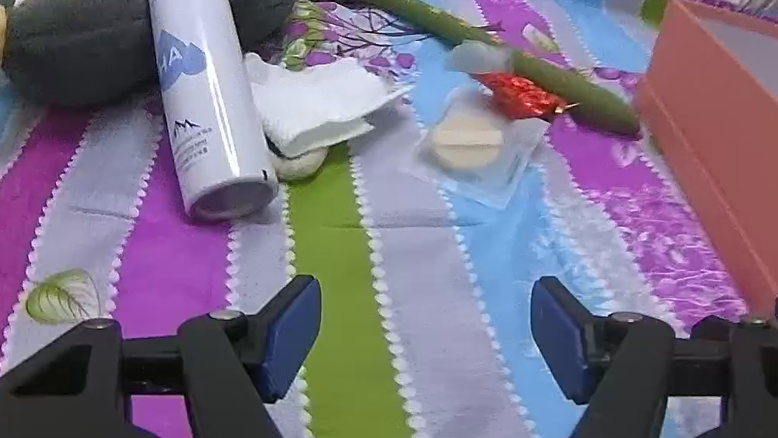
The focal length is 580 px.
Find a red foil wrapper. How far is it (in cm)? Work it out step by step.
Pixel: (516, 95)
Edge pixels: (475, 74), (553, 119)
Apparent span = √((553 - 475)² + (119 - 74)²) = 90 px
True span ≈ 7.8 cm
Depth = focal length · true span / apparent span = 580 · 7.8 / 90 = 50.3 cm
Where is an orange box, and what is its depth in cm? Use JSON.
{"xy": [739, 99], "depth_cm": 37.8}
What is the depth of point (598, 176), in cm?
45.9
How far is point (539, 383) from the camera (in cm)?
27.8
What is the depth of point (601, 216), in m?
0.392
